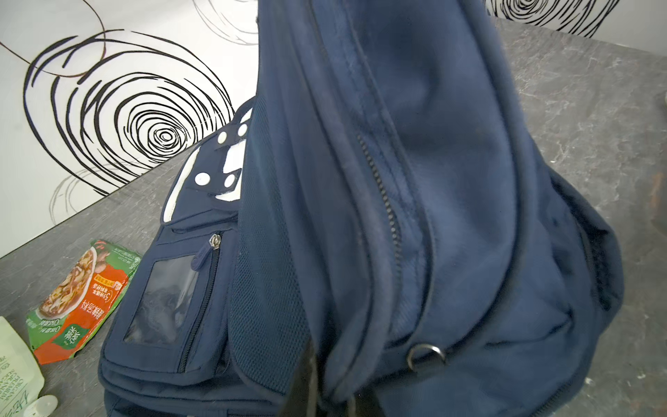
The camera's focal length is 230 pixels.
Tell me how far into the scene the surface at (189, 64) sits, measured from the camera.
43.7 cm.
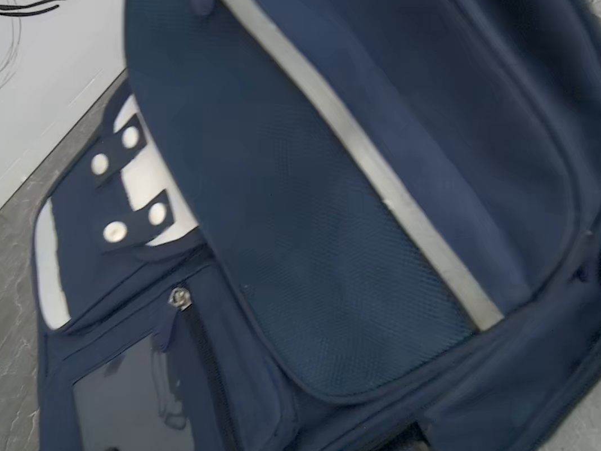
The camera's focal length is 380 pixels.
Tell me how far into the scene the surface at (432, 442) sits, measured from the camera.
14.3 cm.
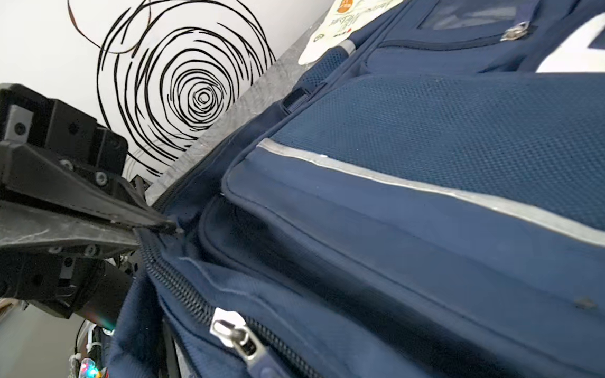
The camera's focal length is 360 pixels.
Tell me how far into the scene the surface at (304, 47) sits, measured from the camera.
58.4 cm.
